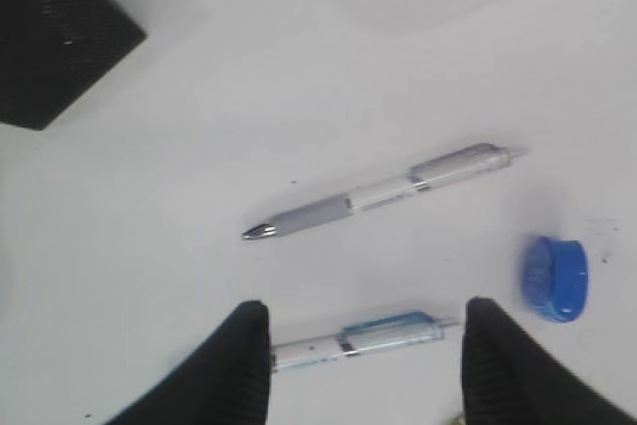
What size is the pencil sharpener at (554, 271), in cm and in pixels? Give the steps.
Physical size ≈ 3.8 cm
Endpoints: (554, 238), (554, 322)
Size in pixels = 322 - 238 = 84 px
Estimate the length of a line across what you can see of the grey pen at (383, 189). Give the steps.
Physical size ≈ 14.5 cm
Endpoints: (242, 235), (515, 147)
Size in pixels = √((515 - 242)² + (235 - 147)²) = 287 px
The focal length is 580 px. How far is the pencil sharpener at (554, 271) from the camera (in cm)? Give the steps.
Depth = focal length · physical size / size in pixels = 580 · 3.8 / 84 = 26.2 cm
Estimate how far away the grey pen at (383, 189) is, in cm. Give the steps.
Depth = focal length · physical size / size in pixels = 580 · 14.5 / 287 = 29.3 cm
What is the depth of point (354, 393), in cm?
29.5
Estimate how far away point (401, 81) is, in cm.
29.9
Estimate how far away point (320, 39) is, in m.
0.297
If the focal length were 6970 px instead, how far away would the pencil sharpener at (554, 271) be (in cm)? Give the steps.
Depth = focal length · physical size / size in pixels = 6970 · 3.8 / 84 = 315.3 cm
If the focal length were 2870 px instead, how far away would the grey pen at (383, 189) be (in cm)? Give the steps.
Depth = focal length · physical size / size in pixels = 2870 · 14.5 / 287 = 145.0 cm
